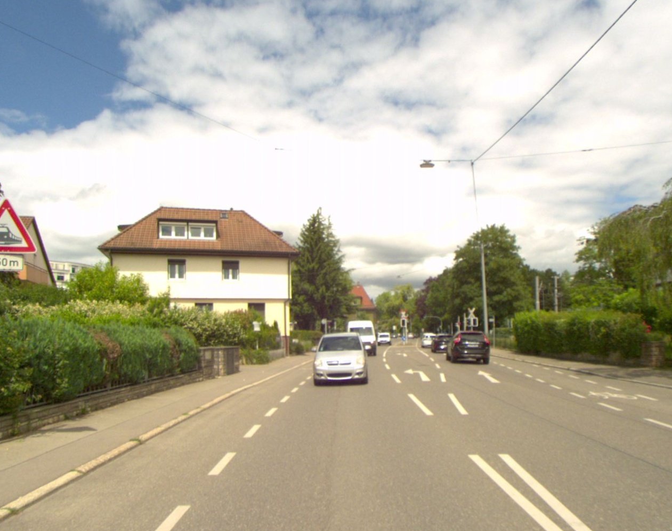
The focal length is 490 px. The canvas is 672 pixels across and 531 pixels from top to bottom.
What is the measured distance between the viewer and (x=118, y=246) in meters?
30.5

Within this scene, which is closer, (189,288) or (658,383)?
(658,383)

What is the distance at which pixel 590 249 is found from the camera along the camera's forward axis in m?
65.3

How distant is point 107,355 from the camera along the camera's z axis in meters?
10.2

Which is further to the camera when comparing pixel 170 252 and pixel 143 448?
pixel 170 252

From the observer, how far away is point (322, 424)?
28.1 ft

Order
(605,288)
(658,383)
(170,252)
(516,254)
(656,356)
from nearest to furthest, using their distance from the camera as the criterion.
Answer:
(658,383), (656,356), (170,252), (605,288), (516,254)

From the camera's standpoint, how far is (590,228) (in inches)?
2671

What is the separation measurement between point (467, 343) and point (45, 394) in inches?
745

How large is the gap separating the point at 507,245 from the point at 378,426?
68.2 m

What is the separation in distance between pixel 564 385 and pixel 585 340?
9.37 m

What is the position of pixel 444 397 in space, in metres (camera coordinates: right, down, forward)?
(2.65, 3.27, 11.63)

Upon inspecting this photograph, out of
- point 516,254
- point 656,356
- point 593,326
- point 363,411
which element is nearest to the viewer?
point 363,411

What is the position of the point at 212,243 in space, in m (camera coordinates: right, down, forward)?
(-8.20, -1.31, 32.65)

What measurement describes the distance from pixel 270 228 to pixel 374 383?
72.6 ft

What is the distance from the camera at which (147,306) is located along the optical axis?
2323 cm

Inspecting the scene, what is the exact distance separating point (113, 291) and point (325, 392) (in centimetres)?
1701

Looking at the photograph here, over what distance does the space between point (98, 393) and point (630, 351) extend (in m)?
18.8

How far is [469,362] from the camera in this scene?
25657 millimetres

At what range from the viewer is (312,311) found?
5707 cm

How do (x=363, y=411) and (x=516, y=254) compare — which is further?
(x=516, y=254)

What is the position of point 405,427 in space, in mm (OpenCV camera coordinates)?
(1202, 2811, 8085)

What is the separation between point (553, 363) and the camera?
75.1 ft
